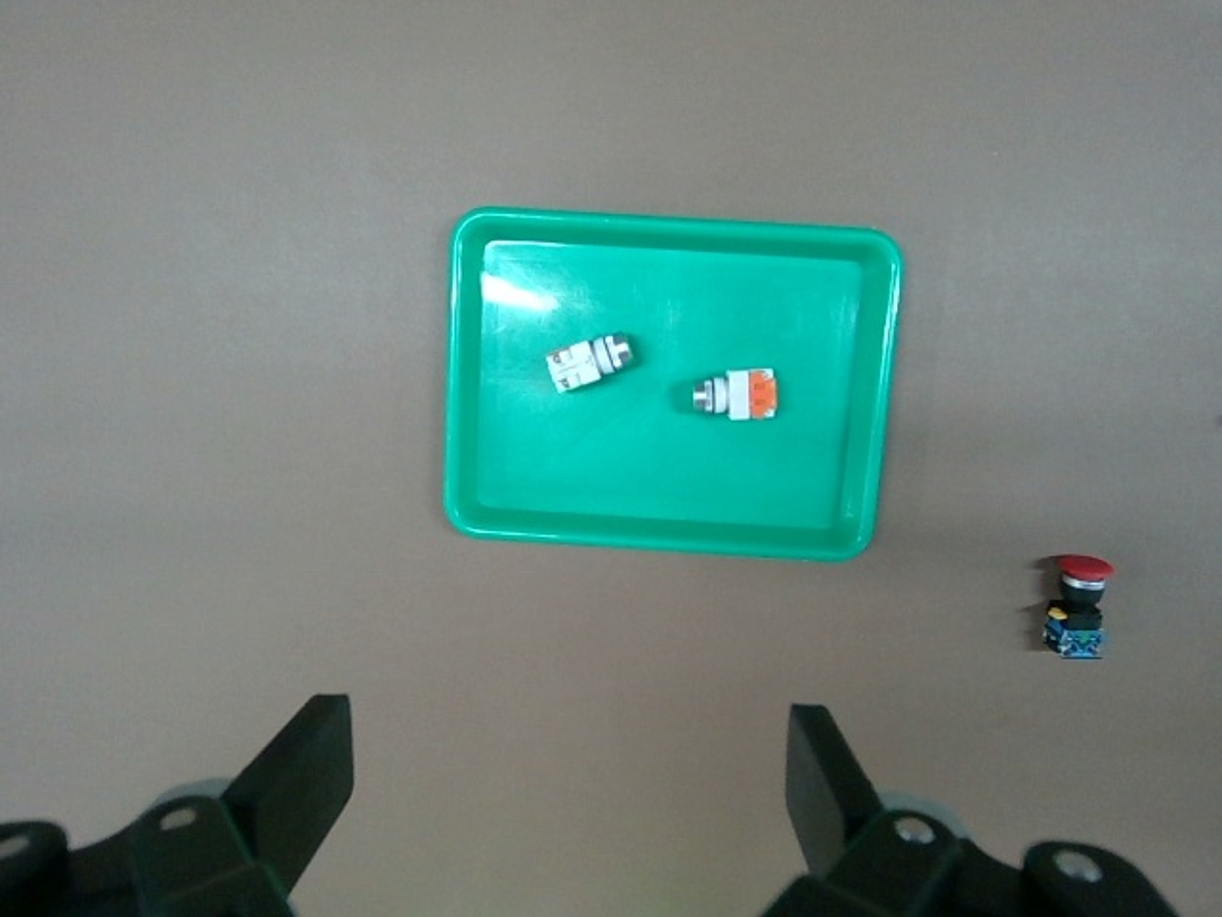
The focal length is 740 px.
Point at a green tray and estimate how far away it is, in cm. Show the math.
Location: (613, 463)
Edge pixels: (449, 372), (886, 397)
Size in pixels = sqrt((886 - 449)**2 + (397 - 372)**2) = 438 px
Actual size ~ 33.4 cm
Distance = focal length * actual size / size in pixels = 740 * 33.4 / 438 = 56.4 cm
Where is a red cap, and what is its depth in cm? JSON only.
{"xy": [1083, 568], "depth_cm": 57.8}
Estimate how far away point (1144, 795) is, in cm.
63.5
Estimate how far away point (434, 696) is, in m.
0.633
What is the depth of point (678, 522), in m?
0.601
